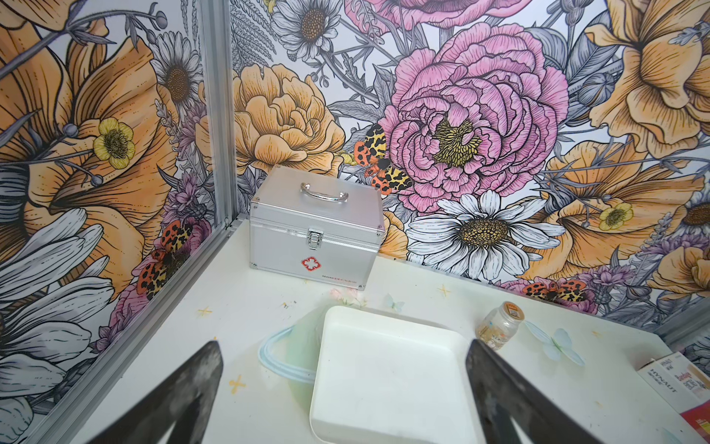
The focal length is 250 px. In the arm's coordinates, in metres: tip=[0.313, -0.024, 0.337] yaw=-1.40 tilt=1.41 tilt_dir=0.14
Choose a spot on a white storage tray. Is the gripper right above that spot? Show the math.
White storage tray: pixel (393, 389)
Spot straight below the gripper: below the picture
Error right in the picture ≈ 0.145 m
Error up in the picture ≈ 0.121 m
Picture right, in the arm's axes = (cos(yaw), sin(yaw)) = (cos(-1.40), sin(-1.40)) = (0.170, -0.985)
Picture up, in the arm's axes = (-sin(yaw), cos(yaw)) = (0.985, 0.170)
Move = error right × picture right + error up × picture up = 0.145 × (0.170, -0.985) + 0.121 × (0.985, 0.170) = (0.144, -0.122) m
Goal = tip + move = (0.313, -0.024) + (0.144, -0.122) = (0.457, -0.146) m
Distance to move = √(0.144² + (-0.122)²) = 0.189 m
Lined up (within 0.02 m)? 0.189 ≥ 0.02, so no
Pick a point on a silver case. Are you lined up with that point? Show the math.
Silver case: pixel (292, 219)
Spot straight below the gripper: below the picture
Error right in the picture ≈ -0.064 m
Error up in the picture ≈ 0.318 m
Picture right, in the arm's axes = (cos(yaw), sin(yaw)) = (cos(-1.40), sin(-1.40)) = (0.170, -0.985)
Picture up, in the arm's axes = (-sin(yaw), cos(yaw)) = (0.985, 0.170)
Move = error right × picture right + error up × picture up = -0.064 × (0.170, -0.985) + 0.318 × (0.985, 0.170) = (0.302, 0.117) m
Goal = tip + move = (0.313, -0.024) + (0.302, 0.117) = (0.615, 0.093) m
Distance to move = √(0.302² + 0.117²) = 0.324 m
Lined up (within 0.02 m)? 0.324 ≥ 0.02, so no
